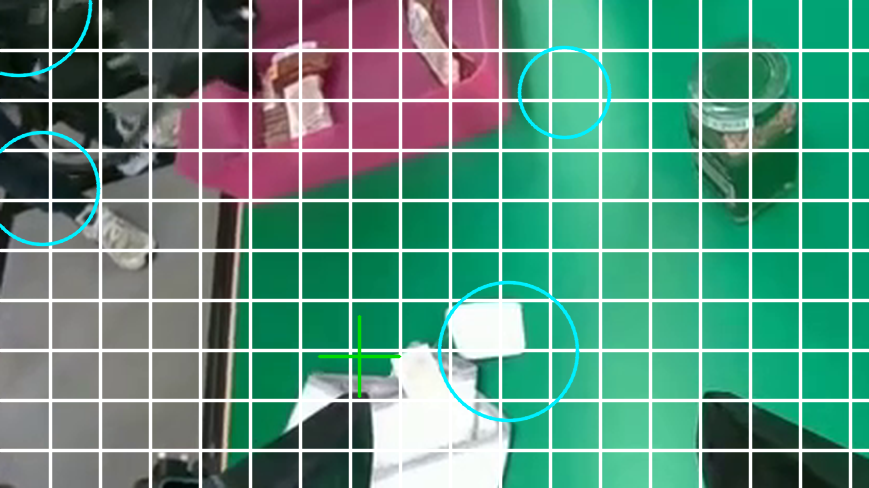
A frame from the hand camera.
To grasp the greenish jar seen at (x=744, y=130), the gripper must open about 5.1cm.
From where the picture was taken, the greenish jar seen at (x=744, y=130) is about 31.6cm away.
